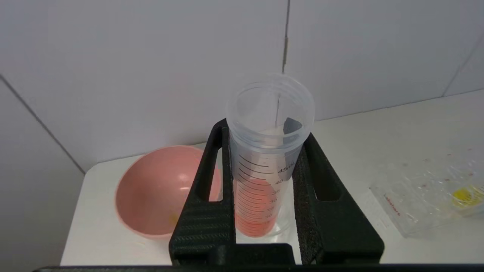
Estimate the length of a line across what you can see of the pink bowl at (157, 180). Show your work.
True size ≈ 13.7 cm
Edge pixels: (136, 232), (170, 146)
Apparent size = sqrt((170 - 136)^2 + (232 - 146)^2) = 92 px
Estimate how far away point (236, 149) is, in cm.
10.5
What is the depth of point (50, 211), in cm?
55.8
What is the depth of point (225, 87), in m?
0.420
